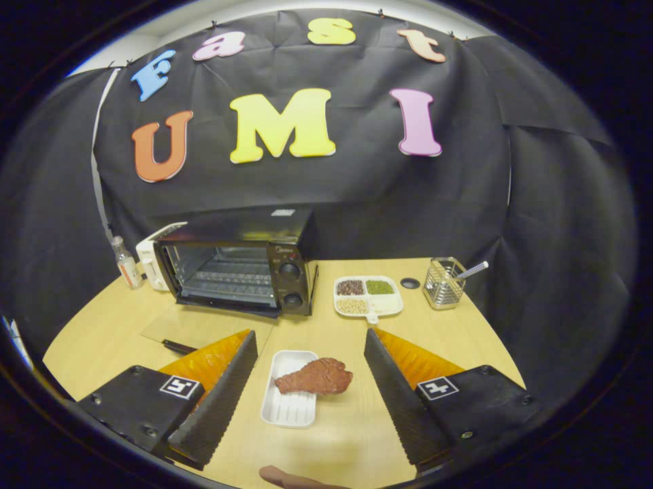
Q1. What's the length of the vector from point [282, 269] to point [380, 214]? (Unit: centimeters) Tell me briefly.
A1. Somewhere around 48.4cm.

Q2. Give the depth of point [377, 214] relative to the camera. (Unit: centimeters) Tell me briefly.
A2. 73.9cm or so.

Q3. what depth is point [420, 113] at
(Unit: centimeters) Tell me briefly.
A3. About 57.0cm from the camera.

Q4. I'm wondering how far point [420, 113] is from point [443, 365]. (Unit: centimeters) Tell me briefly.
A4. Just about 81.5cm.

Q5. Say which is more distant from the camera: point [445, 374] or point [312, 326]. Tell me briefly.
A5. Point [312, 326], I'd say.

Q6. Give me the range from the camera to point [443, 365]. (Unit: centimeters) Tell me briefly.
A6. 8.4cm, roughly.

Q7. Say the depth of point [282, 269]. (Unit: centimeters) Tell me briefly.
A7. Approximately 36.7cm.

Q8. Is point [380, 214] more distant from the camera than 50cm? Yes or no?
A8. yes

